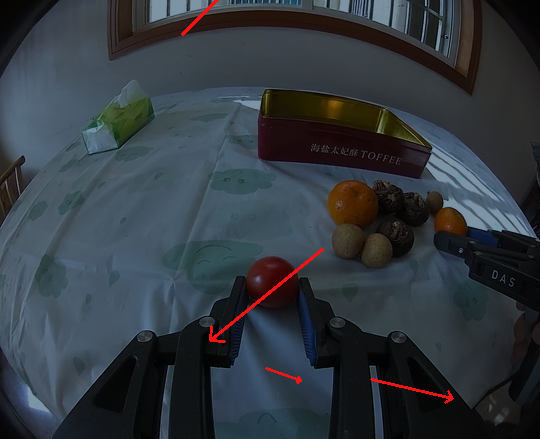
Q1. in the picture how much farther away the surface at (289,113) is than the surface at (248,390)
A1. From the viewpoint, the surface at (289,113) is farther than the surface at (248,390) by approximately 9.5 inches.

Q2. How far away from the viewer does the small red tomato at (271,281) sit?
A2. Looking through the camera, the small red tomato at (271,281) is about 4.1 inches away.

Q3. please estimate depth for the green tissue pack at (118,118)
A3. From the lens, the green tissue pack at (118,118) is about 9.6 inches away.

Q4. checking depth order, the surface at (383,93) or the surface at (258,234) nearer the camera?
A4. Between the surface at (383,93) and the surface at (258,234), the one that comes first in depth is the surface at (258,234).

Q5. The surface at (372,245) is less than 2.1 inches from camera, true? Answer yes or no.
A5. no

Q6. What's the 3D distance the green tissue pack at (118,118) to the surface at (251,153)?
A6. The distance separating the green tissue pack at (118,118) and the surface at (251,153) is roughly 10.1 inches.

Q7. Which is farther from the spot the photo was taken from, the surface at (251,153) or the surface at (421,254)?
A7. Ranking the surface at (251,153) and the surface at (421,254) by depth, the farther comes out as the surface at (251,153).

